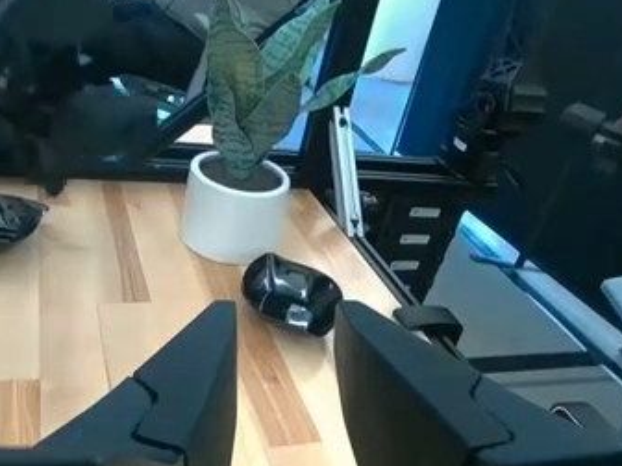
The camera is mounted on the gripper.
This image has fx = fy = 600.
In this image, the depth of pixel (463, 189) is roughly 0.832 meters.
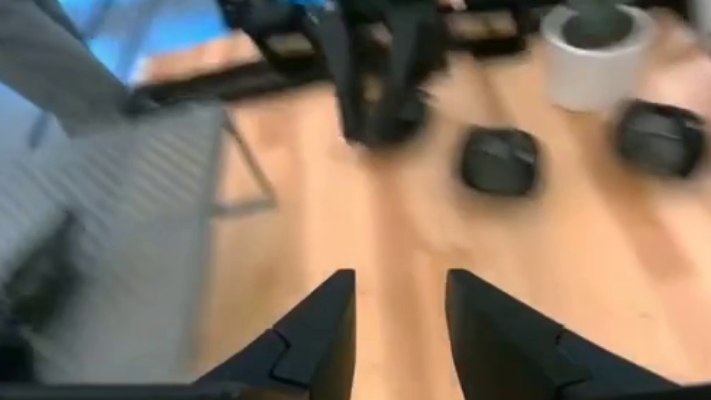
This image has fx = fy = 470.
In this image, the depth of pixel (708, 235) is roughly 0.386 meters.
